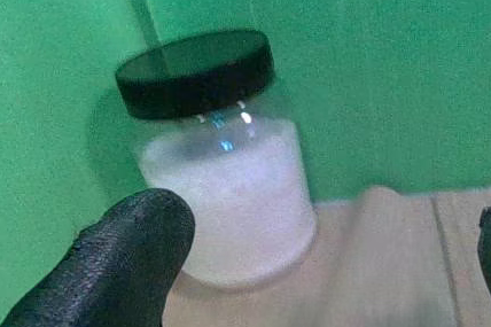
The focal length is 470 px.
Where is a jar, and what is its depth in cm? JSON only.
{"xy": [216, 142], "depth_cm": 28.4}
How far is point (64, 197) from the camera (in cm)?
28.3
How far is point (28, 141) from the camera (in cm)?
26.4
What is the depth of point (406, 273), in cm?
31.5
